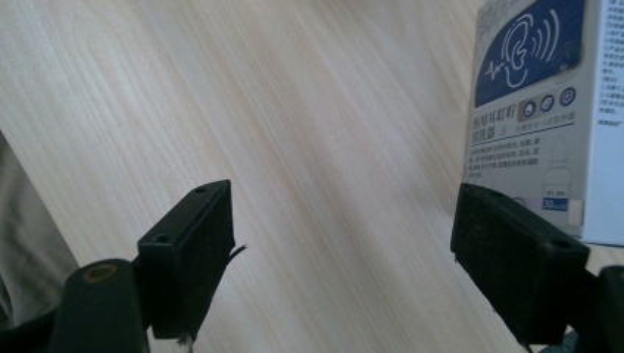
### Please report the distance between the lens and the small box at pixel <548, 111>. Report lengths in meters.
0.138 meters or so.

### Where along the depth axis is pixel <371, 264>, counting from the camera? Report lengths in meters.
It's roughly 0.201 meters from the lens.

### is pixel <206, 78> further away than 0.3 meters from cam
No.

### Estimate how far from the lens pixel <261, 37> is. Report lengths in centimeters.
I'd say 19.7 centimeters.

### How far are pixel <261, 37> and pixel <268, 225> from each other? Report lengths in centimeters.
That's roughly 11.7 centimeters.

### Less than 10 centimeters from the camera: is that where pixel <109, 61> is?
No.

